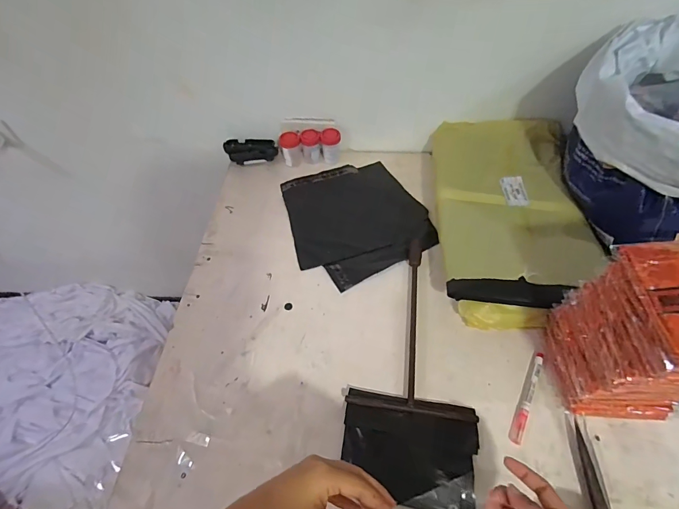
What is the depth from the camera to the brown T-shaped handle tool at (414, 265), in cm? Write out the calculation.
Edges: (414, 240), (413, 413)
Real size across the view ≈ 28.2 cm
Apparent size = √((414 − 413)² + (413 − 240)²) = 173 px
Focal length ≈ 360 px
Distance = focal length × real size / apparent size = 360 × 28.2 / 173 = 58.7 cm
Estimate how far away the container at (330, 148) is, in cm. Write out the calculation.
Edges: (330, 127), (330, 164)
Real size across the view ≈ 8.3 cm
Apparent size = 164 − 127 = 37 px
Distance = focal length × real size / apparent size = 360 × 8.3 / 37 = 80.8 cm
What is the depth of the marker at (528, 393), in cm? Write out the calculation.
Edges: (538, 352), (513, 443)
Real size across the view ≈ 13.4 cm
Apparent size = √((538 − 513)² + (443 − 352)²) = 94 px
Distance = focal length × real size / apparent size = 360 × 13.4 / 94 = 51.3 cm
